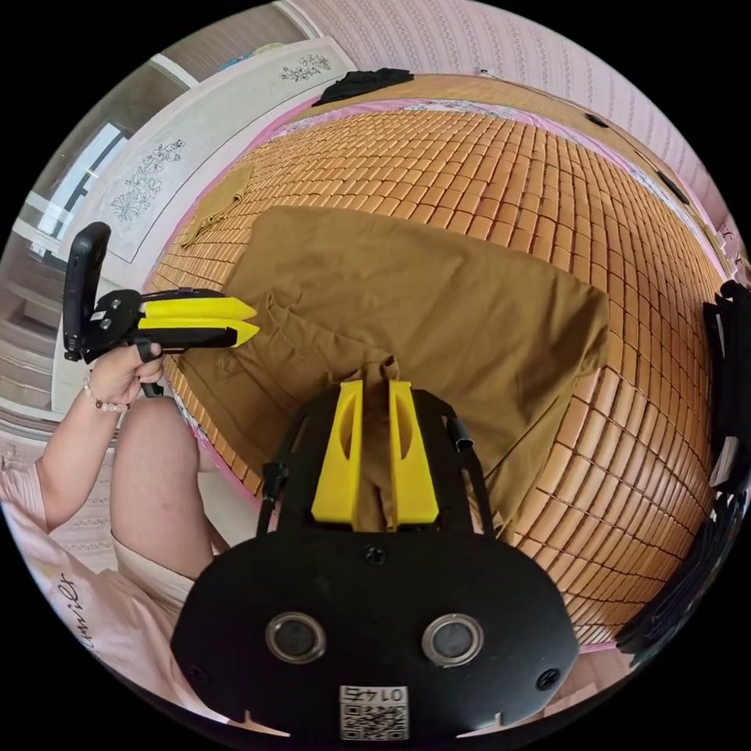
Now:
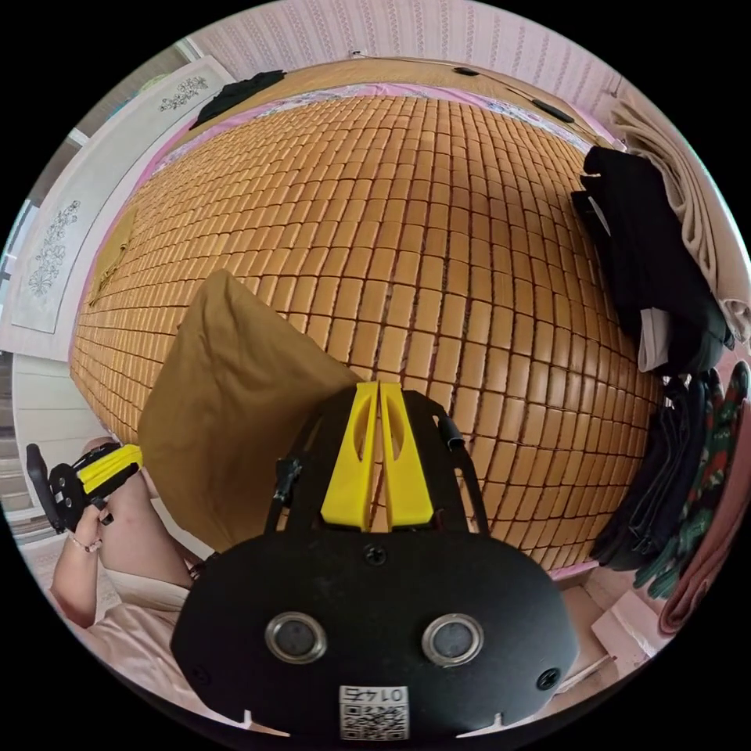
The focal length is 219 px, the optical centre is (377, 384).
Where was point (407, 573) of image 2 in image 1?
on the gripper
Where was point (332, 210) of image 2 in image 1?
[541, 250]
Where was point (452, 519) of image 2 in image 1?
on the gripper
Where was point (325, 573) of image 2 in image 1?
on the gripper
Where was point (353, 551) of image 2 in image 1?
on the gripper
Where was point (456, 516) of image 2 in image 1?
on the gripper
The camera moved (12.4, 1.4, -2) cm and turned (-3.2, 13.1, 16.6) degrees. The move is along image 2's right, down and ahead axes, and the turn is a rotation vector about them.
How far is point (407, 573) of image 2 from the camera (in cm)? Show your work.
Match in image 1: it moves with the camera, so can't triangulate
Depth ≈ 4.0 cm
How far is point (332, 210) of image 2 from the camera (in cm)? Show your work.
Match in image 1: (541, 250)
Lens distortion: too large to triangulate
Depth ≈ 19.0 cm
